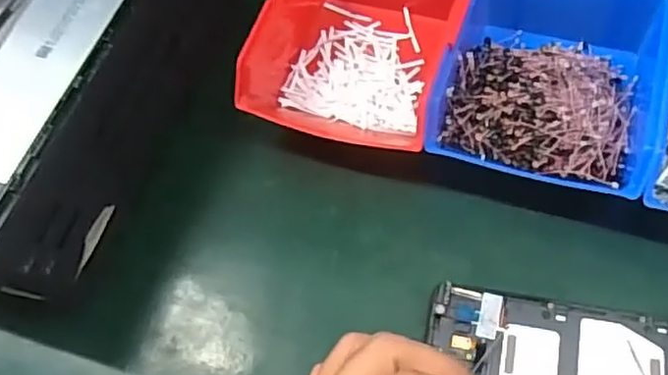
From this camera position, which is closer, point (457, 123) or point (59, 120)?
point (59, 120)

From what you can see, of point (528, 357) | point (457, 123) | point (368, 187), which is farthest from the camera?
point (368, 187)

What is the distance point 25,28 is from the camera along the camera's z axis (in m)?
0.353

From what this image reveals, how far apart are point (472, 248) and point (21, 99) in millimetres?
253

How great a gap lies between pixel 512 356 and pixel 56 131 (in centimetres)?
25.3

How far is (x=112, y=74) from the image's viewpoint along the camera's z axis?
1.158ft

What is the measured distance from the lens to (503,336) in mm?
320

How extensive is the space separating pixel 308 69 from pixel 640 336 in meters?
0.262

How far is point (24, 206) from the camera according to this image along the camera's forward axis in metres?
0.317

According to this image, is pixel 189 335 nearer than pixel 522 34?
Yes

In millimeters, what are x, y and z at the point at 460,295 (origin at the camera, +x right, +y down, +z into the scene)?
(67, 57, 330)

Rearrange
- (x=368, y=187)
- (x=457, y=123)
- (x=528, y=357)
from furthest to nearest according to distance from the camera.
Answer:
(x=368, y=187)
(x=457, y=123)
(x=528, y=357)

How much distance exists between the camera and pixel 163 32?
38.2cm

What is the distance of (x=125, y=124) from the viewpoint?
0.371m

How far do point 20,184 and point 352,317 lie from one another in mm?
183

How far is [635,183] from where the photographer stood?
1.053 ft

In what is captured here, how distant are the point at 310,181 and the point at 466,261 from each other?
111mm

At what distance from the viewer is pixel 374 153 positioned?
0.402 metres

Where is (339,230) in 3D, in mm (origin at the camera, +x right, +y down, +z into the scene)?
(4, 26, 390)

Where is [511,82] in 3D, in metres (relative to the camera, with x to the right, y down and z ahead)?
(0.105, -0.062, 0.361)

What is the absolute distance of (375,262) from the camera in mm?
377

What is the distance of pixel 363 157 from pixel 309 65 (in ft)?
0.258

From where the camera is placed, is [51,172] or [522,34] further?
[522,34]
